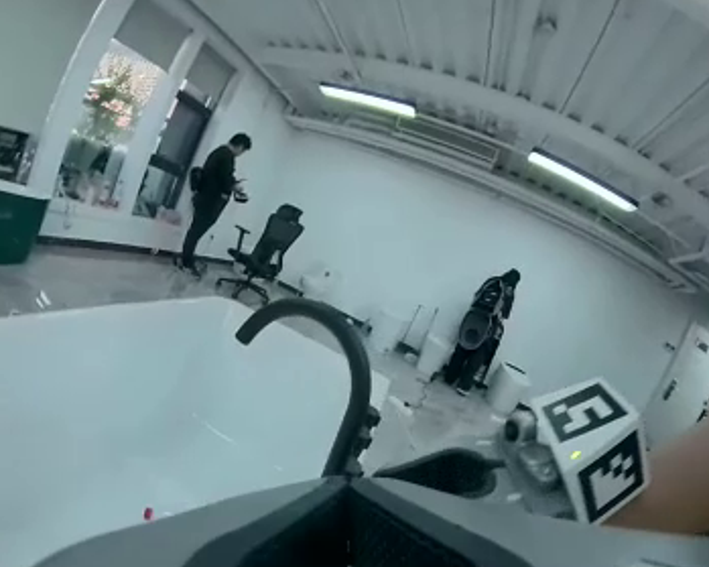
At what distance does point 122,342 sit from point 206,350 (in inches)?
14.16

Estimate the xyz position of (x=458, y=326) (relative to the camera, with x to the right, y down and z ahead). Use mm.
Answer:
(1411, 558, 4023)

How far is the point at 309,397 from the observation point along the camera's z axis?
106.1cm

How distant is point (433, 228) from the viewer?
414.4cm

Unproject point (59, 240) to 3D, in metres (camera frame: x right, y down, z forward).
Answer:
(-2.841, -0.521, 2.279)

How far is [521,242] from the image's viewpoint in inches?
151.24

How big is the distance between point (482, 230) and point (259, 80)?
365.5 centimetres

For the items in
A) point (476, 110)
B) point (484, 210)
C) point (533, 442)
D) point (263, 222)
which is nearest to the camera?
point (533, 442)

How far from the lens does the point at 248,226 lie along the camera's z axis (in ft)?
15.499

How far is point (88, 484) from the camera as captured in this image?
57.4 cm

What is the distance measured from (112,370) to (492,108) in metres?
3.321

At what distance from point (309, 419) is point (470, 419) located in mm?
2189

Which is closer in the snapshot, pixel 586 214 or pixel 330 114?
pixel 586 214

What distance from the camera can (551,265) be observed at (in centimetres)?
372.1

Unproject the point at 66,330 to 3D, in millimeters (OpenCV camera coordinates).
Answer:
(-680, 88, 548)

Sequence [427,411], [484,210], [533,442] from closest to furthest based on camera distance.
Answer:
[533,442], [427,411], [484,210]

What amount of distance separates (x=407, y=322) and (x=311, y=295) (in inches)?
50.27

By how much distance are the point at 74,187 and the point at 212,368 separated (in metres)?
2.874

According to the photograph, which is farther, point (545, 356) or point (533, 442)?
point (545, 356)

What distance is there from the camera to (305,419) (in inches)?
41.09

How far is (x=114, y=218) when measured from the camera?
2.781 m

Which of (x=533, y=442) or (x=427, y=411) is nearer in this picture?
(x=533, y=442)

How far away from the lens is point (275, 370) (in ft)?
3.573
